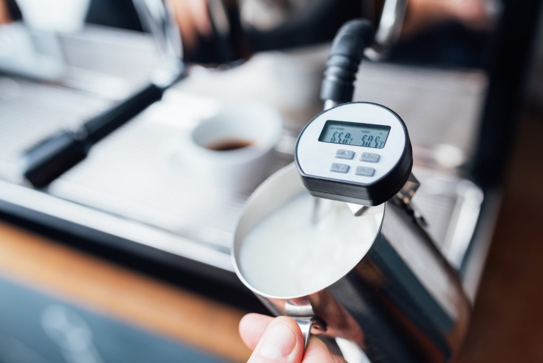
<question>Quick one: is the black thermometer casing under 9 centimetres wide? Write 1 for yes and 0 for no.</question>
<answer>1</answer>
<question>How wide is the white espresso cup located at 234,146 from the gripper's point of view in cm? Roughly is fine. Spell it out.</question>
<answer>Seven centimetres</answer>
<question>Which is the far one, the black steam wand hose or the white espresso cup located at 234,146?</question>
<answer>The white espresso cup</answer>
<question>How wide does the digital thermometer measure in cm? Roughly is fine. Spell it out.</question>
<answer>Five centimetres</answer>
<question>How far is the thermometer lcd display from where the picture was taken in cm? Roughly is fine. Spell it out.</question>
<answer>Thirty-three centimetres</answer>
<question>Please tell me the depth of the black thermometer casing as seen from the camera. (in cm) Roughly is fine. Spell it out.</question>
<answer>Thirty centimetres</answer>
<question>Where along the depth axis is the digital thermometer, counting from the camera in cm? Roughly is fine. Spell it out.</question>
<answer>Thirty-two centimetres</answer>
